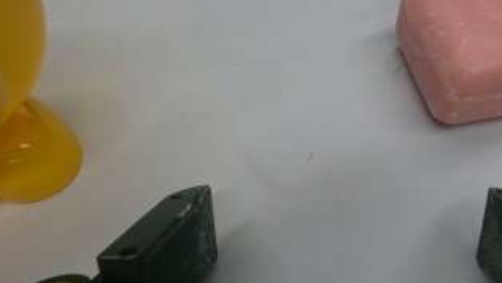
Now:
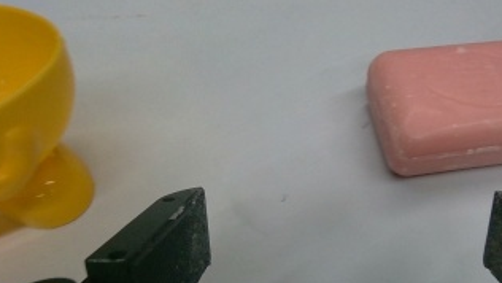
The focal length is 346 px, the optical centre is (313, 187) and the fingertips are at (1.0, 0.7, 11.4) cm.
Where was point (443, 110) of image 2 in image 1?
out of view
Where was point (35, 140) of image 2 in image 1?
out of view
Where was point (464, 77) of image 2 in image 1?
out of view
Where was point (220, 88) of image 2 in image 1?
[223, 36]
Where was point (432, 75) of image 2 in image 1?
out of view
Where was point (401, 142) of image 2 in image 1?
[453, 78]
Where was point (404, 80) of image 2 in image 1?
[451, 5]
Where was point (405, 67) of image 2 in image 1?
out of view
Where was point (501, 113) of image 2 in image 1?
out of view
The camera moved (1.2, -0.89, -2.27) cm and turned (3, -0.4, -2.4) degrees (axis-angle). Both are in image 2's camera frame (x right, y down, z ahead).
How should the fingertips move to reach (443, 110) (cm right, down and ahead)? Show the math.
Match in image 1: out of view, so can't triangulate
Estimated depth: about 13.1 cm
Right of the camera = (x - centre x) * depth / focal length = (443 - 313) * 13.1 / 346 = 4.9 cm
Down from the camera = (y - centre y) * depth / focal length = (110 - 187) * 13.1 / 346 = -2.9 cm
Offset = (right, down, depth) - fingertips = (4.9, -2.9, 13.1) - (1.0, 0.7, 11.4) = (3.9, -3.6, 1.7) cm
Between the fingers? no
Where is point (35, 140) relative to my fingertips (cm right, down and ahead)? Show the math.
Match in image 1: out of view, so can't triangulate
Estimated depth: about 10.2 cm
Right of the camera = (x - centre x) * depth / focal length = (35 - 313) * 10.2 / 346 = -8.2 cm
Down from the camera = (y - centre y) * depth / focal length = (140 - 187) * 10.2 / 346 = -1.4 cm
Offset = (right, down, depth) - fingertips = (-8.2, -1.4, 10.2) - (1.0, 0.7, 11.4) = (-9.2, -2.1, -1.2) cm
Between the fingers? no
